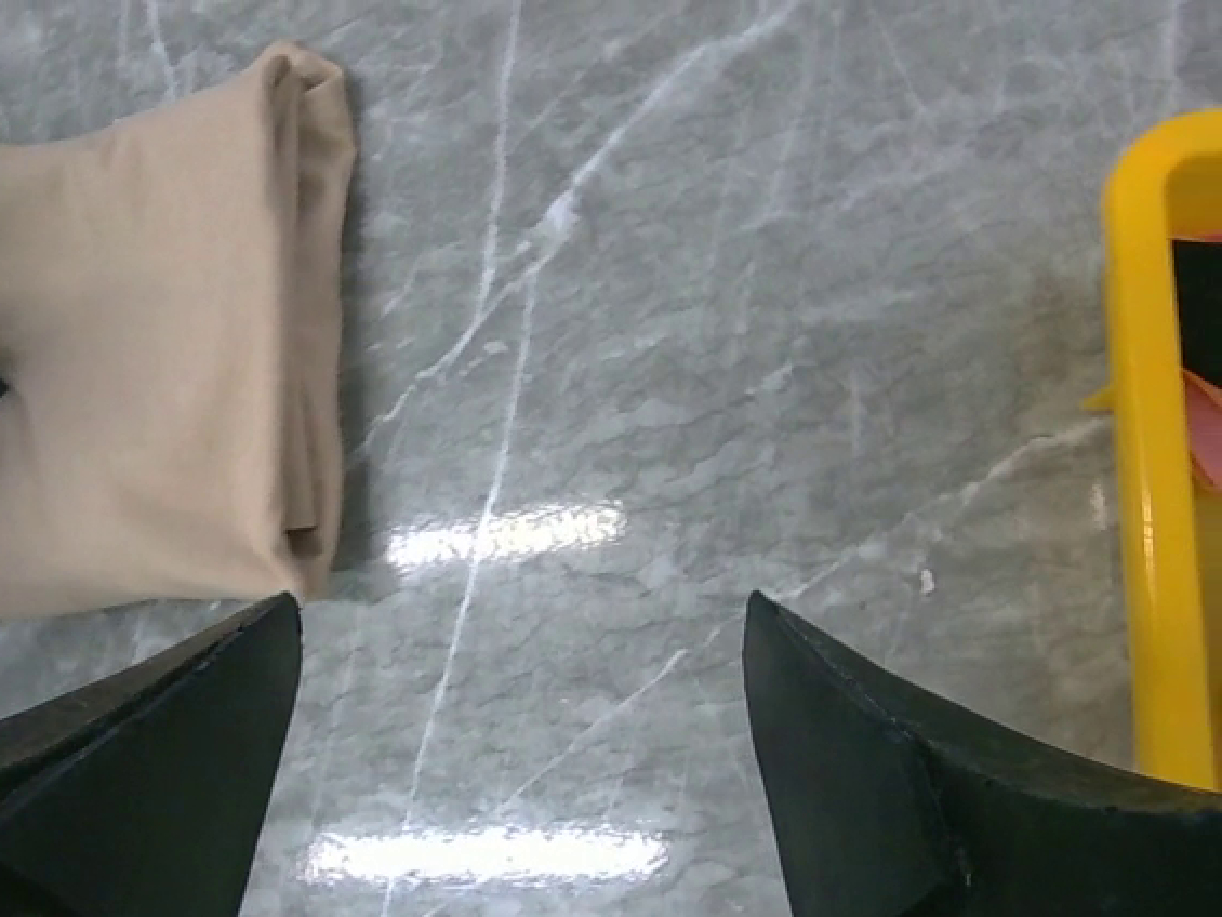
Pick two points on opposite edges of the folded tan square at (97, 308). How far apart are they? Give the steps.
Real size ≈ 20.5 cm
Edge pixels: (97, 133), (97, 608)
Apparent size = 608 - 133 = 475 px
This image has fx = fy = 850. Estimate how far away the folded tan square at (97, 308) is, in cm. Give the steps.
Depth = focal length · real size / apparent size = 850 · 20.5 / 475 = 36.7 cm
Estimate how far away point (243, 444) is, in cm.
32.1
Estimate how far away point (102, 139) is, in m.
0.362
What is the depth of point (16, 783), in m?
0.072
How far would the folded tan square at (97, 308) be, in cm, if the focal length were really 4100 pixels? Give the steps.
Depth = focal length · real size / apparent size = 4100 · 20.5 / 475 = 176.9 cm
